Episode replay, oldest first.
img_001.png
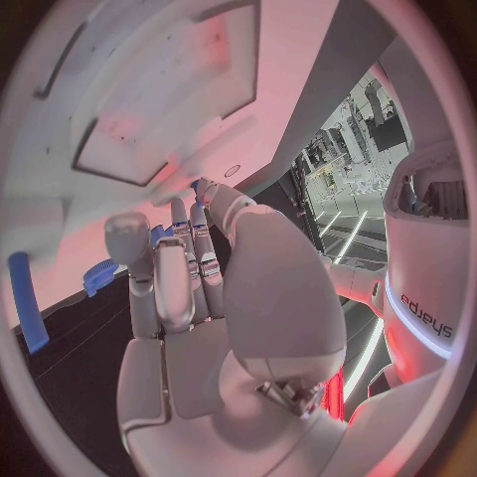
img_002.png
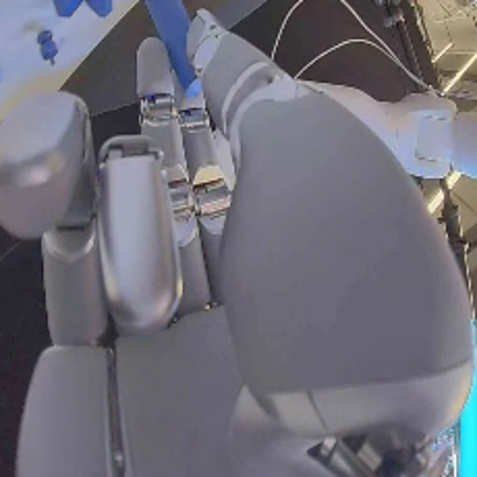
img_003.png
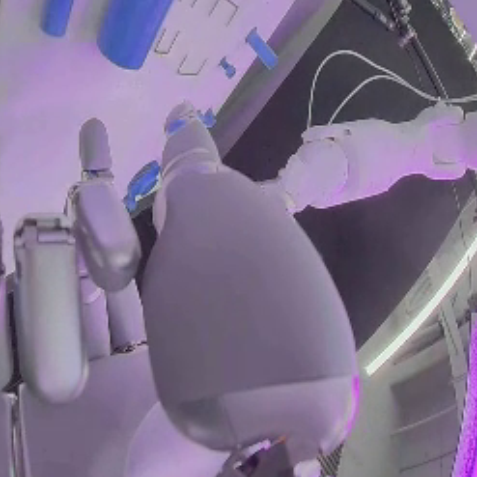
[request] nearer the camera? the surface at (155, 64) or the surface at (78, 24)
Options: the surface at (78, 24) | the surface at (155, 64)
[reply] the surface at (78, 24)
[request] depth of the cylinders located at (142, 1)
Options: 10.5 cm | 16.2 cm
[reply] 10.5 cm
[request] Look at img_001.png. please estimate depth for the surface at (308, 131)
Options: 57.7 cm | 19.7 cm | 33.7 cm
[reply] 19.7 cm
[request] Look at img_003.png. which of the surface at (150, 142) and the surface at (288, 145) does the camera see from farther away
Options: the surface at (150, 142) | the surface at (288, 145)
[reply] the surface at (288, 145)
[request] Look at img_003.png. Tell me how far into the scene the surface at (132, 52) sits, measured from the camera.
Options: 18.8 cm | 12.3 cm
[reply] 12.3 cm
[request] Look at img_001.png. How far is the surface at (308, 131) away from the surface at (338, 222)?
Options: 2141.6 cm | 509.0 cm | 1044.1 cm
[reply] 509.0 cm
